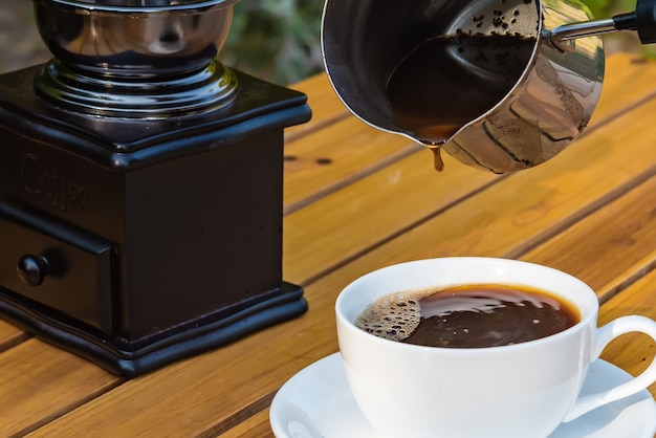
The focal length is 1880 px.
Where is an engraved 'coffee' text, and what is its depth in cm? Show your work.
Pixel: (52, 184)
Endpoints: (21, 165), (86, 206)
Span in pixels = √((86 - 21)² + (206 - 165)²) = 77 px
Actual span ≈ 3.2 cm
Depth = focal length × actual span / span in pixels = 1880 × 3.2 / 77 = 78.1 cm
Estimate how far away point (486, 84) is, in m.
0.764
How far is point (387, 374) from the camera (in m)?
0.664
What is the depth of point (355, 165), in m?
0.944
